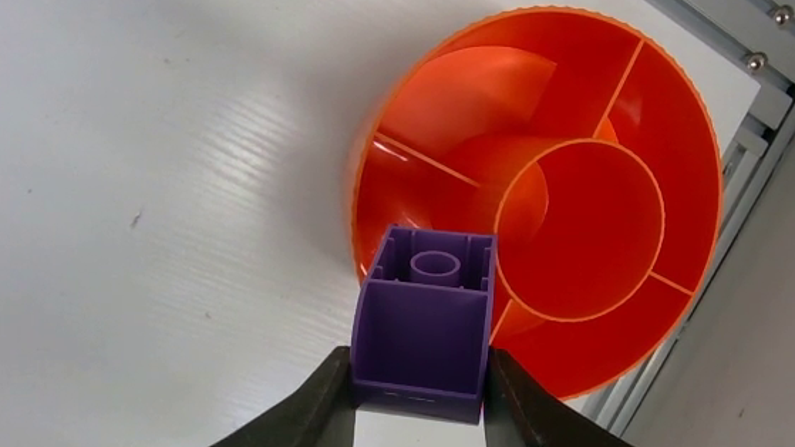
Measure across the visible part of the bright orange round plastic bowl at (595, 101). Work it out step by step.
Actual size ~ 15.9 cm
Opposite edges: (393, 91), (701, 277)
Apparent size = sqrt((701 - 393)**2 + (277 - 91)**2) = 360 px
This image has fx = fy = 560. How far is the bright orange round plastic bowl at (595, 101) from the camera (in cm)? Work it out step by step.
Depth = focal length * actual size / apparent size = 560 * 15.9 / 360 = 24.7 cm
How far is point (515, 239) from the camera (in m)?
0.281
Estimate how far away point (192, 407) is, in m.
0.292
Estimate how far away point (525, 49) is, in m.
0.256
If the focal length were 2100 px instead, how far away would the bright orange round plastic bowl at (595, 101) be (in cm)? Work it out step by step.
Depth = focal length * actual size / apparent size = 2100 * 15.9 / 360 = 92.8 cm
